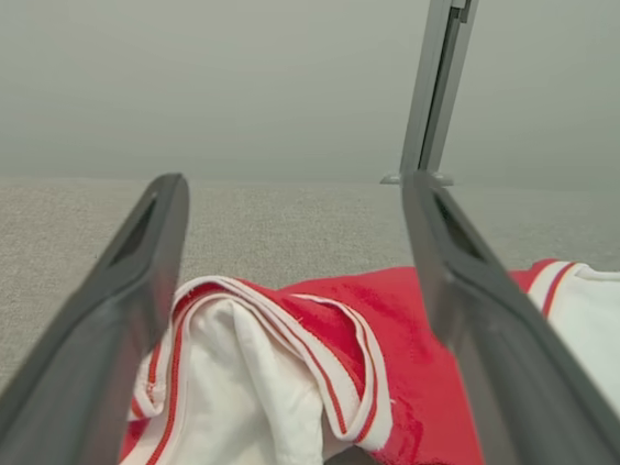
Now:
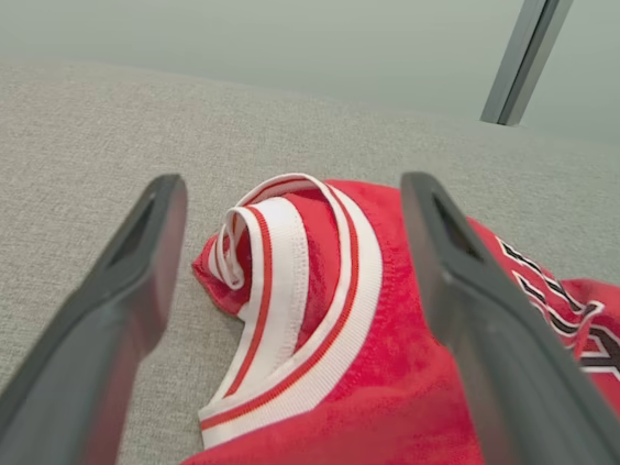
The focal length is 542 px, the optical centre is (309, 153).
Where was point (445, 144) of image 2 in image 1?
[347, 221]
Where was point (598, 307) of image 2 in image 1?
hidden
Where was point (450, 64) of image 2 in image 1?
[359, 121]
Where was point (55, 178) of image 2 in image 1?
out of view
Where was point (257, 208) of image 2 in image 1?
hidden
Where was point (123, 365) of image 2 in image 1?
on the gripper
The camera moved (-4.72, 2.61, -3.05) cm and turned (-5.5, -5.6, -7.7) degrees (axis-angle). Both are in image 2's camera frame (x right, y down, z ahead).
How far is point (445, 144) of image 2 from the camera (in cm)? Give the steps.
Match in image 1: (347, 221)
Lens distortion: small
Without the rotation = (347, 221) rotated by (5.5, 5.6, 7.7) degrees = (394, 177)
Shift in x = 394 - 445 = -51 px
Pixels from centre = 394 - 309 = 85 px
Depth = (focal length · move right - pixels from centre · move ahead) / shift = (542 · (-4.72) - 85 · (-3.05)) / (-51) = (-2558.24 - (-259.25)) / (-51) = -2298.99 / (-51) = 45.1 cm
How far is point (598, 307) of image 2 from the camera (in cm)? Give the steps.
Match in image 1: hidden, so can't triangulate
Estimated depth ≈ 22.1 cm
